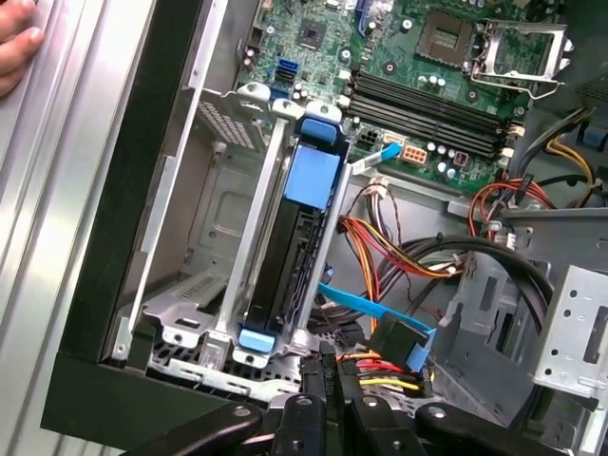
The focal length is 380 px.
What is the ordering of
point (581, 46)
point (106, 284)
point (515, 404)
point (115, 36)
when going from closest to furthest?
1. point (106, 284)
2. point (515, 404)
3. point (581, 46)
4. point (115, 36)

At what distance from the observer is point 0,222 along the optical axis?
1.104ft

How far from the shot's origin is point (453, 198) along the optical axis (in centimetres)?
34.1

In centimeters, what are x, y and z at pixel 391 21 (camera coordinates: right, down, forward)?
(7.7, -18.5, 32.6)

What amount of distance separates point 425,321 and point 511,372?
102mm

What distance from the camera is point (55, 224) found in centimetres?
34.0

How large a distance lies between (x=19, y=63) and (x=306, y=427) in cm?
39.2

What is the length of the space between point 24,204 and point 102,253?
0.239 meters

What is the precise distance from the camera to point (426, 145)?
0.322 metres

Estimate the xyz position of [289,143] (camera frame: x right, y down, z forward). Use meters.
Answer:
(-0.008, -0.047, 0.198)

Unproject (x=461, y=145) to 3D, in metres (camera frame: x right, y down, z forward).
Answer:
(0.136, -0.075, 0.324)

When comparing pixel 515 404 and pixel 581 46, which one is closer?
pixel 515 404

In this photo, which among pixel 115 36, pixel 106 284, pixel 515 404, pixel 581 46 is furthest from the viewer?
pixel 115 36

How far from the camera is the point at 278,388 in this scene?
0.582 feet

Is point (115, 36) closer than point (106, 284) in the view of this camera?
No

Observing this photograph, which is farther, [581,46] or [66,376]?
[581,46]

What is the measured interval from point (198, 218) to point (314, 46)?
0.183 m

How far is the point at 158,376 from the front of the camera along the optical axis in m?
0.176

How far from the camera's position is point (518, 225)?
0.295 metres

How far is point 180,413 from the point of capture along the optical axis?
0.563 ft

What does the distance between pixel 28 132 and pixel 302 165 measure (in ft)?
0.966

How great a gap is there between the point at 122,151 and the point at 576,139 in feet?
1.238

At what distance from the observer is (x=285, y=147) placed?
0.196 meters
